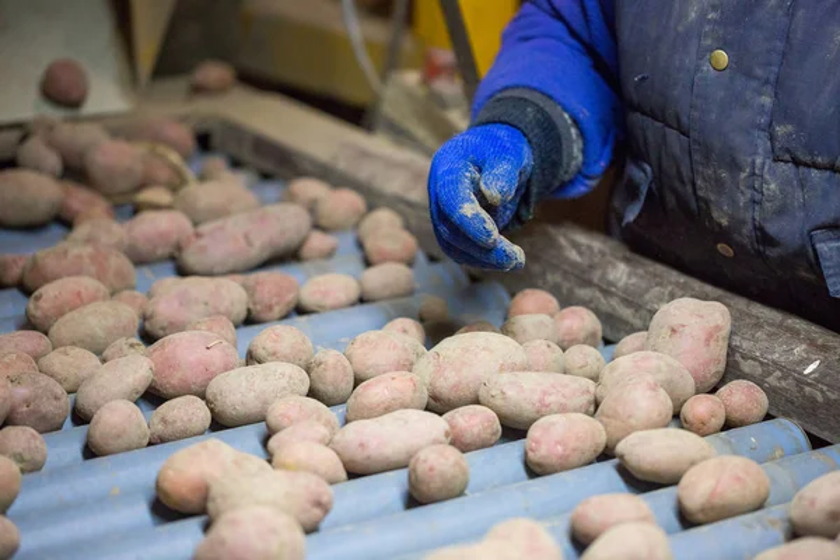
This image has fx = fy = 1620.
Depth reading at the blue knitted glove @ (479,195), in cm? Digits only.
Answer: 143
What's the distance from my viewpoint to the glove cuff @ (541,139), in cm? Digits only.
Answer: 150
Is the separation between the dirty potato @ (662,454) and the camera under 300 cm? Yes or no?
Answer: yes
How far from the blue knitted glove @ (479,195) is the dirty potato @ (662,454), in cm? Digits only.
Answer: 31
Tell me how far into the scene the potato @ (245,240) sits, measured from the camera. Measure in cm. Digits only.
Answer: 161
